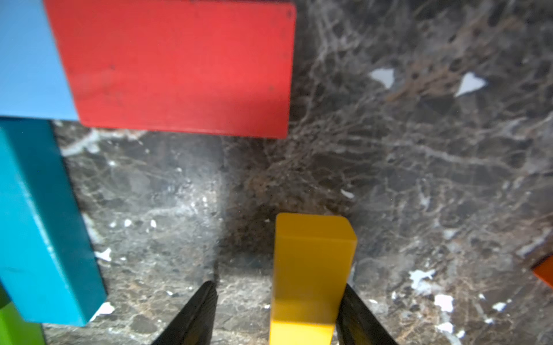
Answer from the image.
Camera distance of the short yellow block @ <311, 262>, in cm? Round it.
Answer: Around 7 cm.
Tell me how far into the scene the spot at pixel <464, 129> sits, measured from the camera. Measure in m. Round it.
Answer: Around 0.07 m.
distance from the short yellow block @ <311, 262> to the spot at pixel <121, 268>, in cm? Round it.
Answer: Around 10 cm.
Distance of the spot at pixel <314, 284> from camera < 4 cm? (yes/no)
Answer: No.
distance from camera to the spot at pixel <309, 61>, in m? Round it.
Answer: Around 0.06 m.
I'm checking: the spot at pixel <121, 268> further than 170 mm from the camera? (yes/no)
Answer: No.
